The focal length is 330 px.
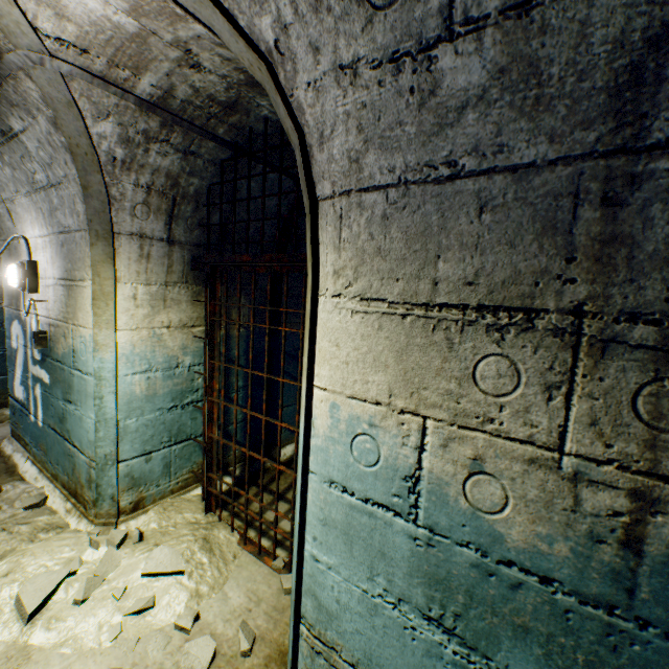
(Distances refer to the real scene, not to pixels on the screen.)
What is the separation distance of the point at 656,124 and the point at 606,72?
0.15 metres

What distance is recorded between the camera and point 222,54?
162cm

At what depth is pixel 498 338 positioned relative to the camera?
0.87 m

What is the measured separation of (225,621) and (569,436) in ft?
7.25

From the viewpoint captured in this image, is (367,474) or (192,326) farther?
(192,326)

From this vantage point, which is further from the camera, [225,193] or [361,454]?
[225,193]

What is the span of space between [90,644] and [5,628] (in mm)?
490

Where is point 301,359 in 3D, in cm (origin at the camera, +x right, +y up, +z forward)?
(-21, -15, 209)

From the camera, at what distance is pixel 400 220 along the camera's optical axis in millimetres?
987

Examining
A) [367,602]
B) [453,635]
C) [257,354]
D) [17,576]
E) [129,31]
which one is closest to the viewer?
[453,635]

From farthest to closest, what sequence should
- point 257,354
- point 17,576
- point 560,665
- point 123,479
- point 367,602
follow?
point 257,354, point 123,479, point 17,576, point 367,602, point 560,665

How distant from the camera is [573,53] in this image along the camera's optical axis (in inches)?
27.6

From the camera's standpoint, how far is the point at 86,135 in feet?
6.26

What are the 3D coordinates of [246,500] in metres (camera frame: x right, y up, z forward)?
(-0.65, -1.23, 2.47)

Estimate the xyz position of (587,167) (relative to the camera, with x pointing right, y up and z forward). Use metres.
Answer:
(0.55, 0.36, 0.73)

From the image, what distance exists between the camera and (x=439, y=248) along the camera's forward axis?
93 cm

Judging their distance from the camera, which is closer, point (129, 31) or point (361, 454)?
point (361, 454)

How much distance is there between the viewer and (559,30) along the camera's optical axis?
2.29 feet

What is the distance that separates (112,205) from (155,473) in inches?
79.6

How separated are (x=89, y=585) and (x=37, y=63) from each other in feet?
9.28

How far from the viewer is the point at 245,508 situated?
2484 mm

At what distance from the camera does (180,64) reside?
1730 mm

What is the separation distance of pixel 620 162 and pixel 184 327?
2.77m
